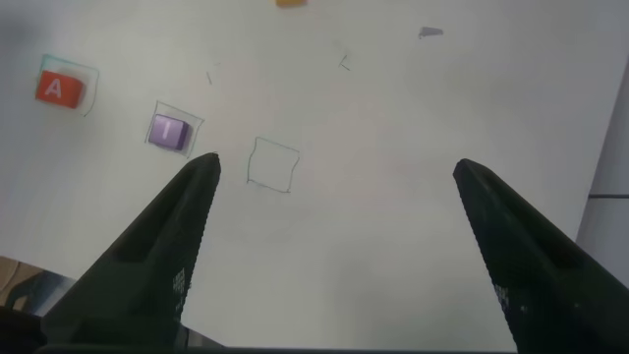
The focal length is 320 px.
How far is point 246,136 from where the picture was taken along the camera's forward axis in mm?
341

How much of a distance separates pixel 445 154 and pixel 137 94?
341mm

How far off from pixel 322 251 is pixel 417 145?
0.157m

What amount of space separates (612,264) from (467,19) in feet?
1.040

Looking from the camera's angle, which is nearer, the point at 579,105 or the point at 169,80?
the point at 169,80

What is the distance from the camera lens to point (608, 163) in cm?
37.6

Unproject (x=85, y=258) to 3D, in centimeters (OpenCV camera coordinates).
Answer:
(-23.3, 7.9, 32.4)

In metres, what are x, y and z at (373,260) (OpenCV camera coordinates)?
(0.067, 0.086, 0.348)

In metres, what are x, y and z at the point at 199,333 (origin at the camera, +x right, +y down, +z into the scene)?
(-0.121, 0.164, 0.339)

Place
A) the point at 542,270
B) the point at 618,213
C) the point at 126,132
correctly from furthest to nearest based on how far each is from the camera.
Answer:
the point at 618,213 → the point at 126,132 → the point at 542,270

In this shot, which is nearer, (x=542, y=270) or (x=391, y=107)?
(x=542, y=270)

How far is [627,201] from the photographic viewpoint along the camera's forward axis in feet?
1.141

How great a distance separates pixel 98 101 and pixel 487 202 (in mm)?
372

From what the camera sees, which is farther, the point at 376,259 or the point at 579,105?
the point at 579,105

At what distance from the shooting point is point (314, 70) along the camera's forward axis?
349mm

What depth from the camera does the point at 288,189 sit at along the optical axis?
0.343 m

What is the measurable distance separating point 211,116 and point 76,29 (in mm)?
166

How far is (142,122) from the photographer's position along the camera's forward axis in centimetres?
33.3

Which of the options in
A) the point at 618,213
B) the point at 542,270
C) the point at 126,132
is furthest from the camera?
the point at 618,213

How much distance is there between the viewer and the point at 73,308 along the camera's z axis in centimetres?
6.7

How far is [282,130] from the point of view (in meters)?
0.344

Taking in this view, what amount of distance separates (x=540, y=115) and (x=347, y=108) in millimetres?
228

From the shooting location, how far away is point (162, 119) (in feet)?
1.050
